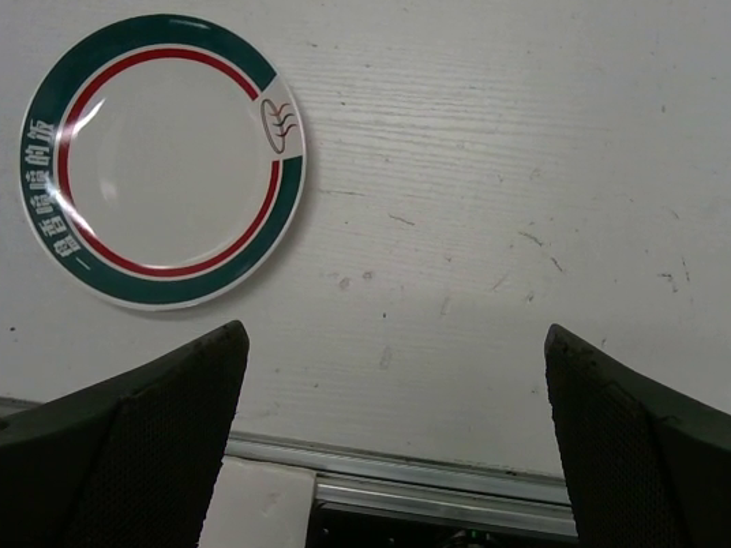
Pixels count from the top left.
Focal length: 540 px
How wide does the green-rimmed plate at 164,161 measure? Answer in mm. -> 178 millimetres.
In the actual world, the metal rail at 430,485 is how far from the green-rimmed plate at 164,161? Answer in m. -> 0.262 metres.
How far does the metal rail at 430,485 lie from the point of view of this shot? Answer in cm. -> 32.5 centimetres.
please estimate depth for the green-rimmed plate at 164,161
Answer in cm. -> 33.5 centimetres.
